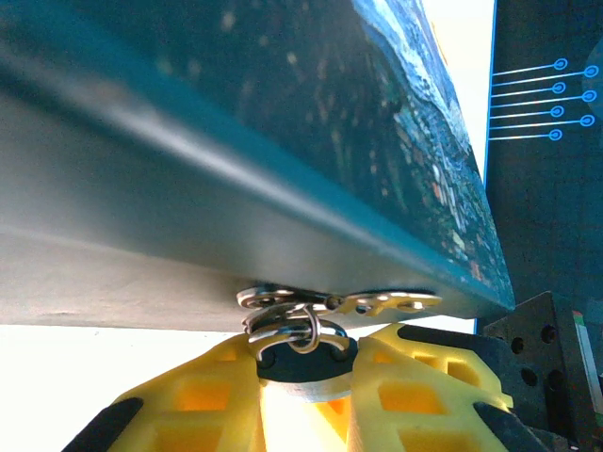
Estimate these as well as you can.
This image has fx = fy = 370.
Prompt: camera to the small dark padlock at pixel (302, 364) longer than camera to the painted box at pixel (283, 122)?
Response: Yes

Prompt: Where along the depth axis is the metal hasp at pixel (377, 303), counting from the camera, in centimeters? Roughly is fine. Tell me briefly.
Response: Close to 8 cm.

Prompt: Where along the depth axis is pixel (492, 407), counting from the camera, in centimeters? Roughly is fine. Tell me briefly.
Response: Roughly 6 cm.

